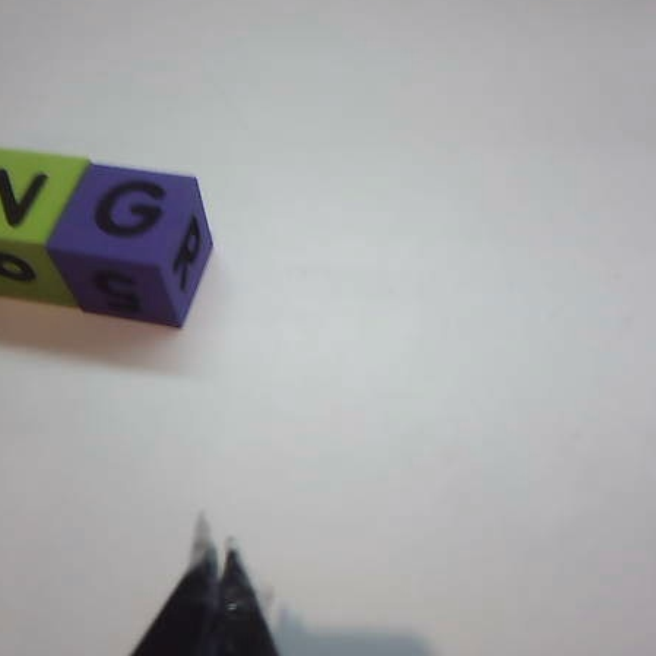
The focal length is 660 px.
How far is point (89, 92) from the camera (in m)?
0.405
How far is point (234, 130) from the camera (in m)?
0.378
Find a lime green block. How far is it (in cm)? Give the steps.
Position in the image: (0, 221)
Edges: (4, 294), (18, 150)
Apparent size = √((18 − 4)² + (294 − 150)²) = 145 px
Physical size ≈ 6.7 cm
Distance from the camera = focal length × physical size ÷ apparent size = 660 × 6.7 ÷ 145 = 30.5 cm
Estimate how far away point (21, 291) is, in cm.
31.4
